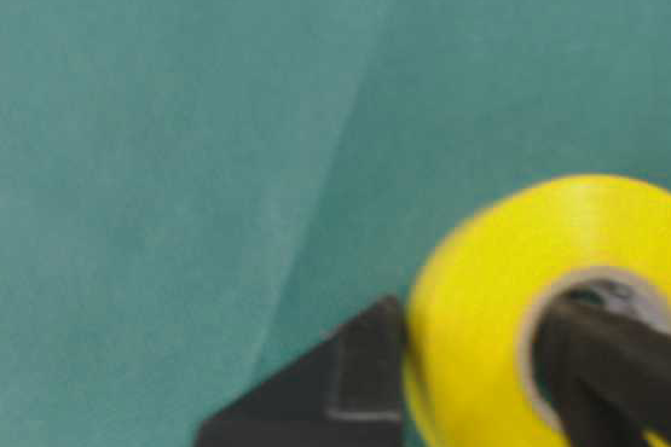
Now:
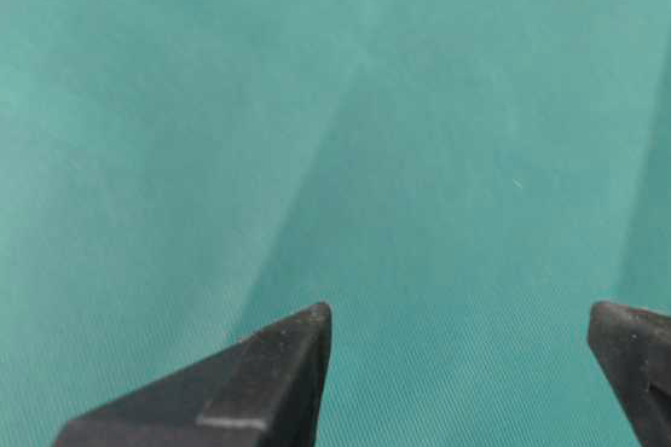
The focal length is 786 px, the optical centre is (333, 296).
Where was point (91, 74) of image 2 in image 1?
out of view
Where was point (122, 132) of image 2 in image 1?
out of view
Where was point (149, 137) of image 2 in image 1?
out of view
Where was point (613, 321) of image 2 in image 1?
moved
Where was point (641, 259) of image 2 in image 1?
out of view
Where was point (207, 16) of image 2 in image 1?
out of view
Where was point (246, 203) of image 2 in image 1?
out of view
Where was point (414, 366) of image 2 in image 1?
out of view
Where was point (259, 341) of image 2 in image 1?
on the gripper
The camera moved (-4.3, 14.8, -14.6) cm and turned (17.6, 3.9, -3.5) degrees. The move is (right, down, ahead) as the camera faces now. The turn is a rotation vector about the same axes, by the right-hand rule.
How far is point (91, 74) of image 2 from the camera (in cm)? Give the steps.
Match in image 1: out of view, so can't triangulate
Estimated depth: about 27.0 cm
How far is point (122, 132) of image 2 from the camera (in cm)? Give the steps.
Match in image 1: out of view, so can't triangulate
Estimated depth: about 26.6 cm
